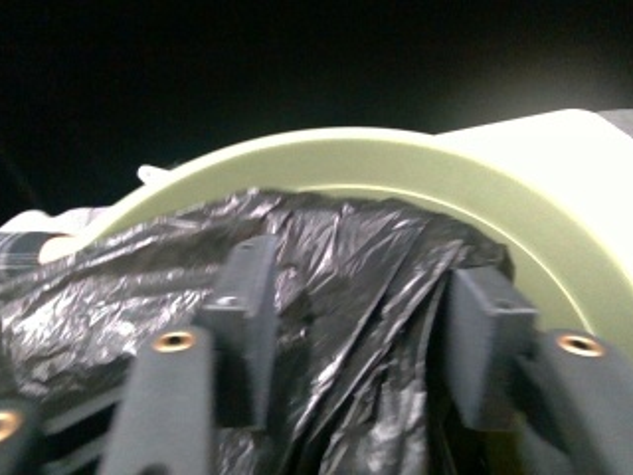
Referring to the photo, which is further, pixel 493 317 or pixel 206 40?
pixel 206 40

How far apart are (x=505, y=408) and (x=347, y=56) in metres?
1.195

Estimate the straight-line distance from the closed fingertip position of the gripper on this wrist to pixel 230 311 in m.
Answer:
0.047

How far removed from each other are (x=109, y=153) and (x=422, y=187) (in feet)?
3.995

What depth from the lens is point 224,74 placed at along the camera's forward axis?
1129mm

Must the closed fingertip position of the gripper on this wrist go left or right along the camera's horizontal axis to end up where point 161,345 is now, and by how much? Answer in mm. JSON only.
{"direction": "left", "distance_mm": 31}

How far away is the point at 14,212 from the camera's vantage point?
130.6cm

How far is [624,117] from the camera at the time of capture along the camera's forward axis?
4.699 ft

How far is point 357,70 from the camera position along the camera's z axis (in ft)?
3.877

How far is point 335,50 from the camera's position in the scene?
113.7cm

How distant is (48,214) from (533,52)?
5.041ft

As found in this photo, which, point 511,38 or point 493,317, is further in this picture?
point 511,38

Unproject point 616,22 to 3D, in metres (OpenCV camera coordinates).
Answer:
(0.843, -0.605, 1.218)

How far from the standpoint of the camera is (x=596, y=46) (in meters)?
1.254

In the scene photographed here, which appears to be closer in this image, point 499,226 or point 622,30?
point 499,226

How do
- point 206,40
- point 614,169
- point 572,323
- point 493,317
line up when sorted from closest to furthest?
point 493,317 → point 572,323 → point 614,169 → point 206,40

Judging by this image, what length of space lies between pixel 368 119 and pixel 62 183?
0.937m

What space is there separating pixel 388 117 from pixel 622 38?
2.296 ft

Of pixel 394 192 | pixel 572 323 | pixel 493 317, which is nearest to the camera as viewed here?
pixel 493 317

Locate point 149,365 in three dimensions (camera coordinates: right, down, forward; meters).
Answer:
(-0.024, 0.019, 0.062)

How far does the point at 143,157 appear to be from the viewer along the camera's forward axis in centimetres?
125.2

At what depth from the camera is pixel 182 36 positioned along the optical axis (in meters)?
1.050

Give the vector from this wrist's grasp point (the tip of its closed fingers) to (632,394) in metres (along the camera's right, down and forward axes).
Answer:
(0.035, 0.014, -0.055)

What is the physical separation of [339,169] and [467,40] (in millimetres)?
1147

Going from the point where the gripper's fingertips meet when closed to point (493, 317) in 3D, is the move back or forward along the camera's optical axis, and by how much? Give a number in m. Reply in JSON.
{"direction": "back", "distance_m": 0.040}

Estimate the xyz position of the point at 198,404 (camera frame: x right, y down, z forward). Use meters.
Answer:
(-0.015, 0.021, 0.055)

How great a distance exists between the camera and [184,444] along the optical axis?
4.9 cm
